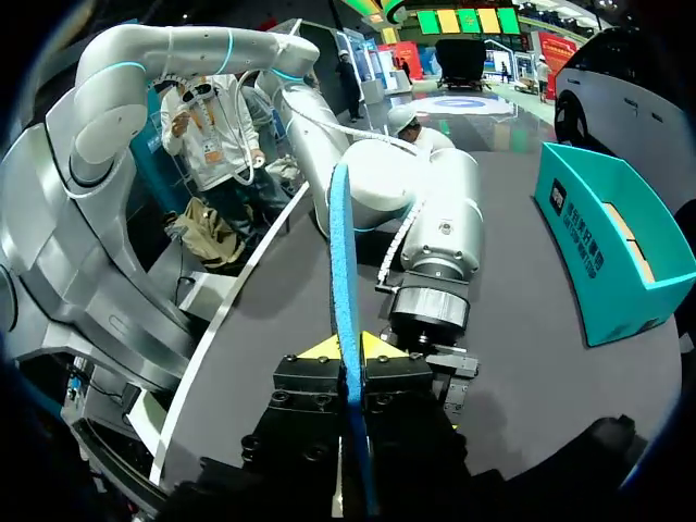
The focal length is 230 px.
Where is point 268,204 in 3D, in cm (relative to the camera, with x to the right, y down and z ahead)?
(-49.4, -26.7, 126.5)

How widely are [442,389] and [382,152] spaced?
0.964 feet

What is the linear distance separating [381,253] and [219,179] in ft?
3.440

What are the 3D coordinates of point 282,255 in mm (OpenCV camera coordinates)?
(-152, 9, 481)

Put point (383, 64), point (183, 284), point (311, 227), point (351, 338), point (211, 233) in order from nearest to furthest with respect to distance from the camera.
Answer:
point (351, 338), point (311, 227), point (183, 284), point (211, 233), point (383, 64)

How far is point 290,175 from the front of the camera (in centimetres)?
177.5

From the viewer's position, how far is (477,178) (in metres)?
0.280

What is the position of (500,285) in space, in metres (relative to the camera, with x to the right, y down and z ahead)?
(0.224, 0.053, 0.296)

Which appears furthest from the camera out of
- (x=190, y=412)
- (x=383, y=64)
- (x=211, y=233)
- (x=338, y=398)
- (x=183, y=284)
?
(x=383, y=64)

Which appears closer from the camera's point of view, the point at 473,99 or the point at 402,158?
the point at 402,158

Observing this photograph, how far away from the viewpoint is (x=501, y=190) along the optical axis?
1.486 ft

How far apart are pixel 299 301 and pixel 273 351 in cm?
9.7

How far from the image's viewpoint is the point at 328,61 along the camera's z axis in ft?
13.270

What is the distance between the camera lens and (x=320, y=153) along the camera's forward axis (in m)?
0.342

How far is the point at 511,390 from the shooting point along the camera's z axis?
188 mm

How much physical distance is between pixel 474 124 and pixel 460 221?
4217mm

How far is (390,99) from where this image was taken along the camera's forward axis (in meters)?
5.472

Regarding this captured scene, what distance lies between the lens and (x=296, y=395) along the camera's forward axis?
0.073 meters

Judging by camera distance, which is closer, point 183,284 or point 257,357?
point 257,357

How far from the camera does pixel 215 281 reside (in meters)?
0.841

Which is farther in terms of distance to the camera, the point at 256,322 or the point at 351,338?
the point at 256,322

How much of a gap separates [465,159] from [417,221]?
0.134 m

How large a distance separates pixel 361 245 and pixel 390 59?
7.507 metres
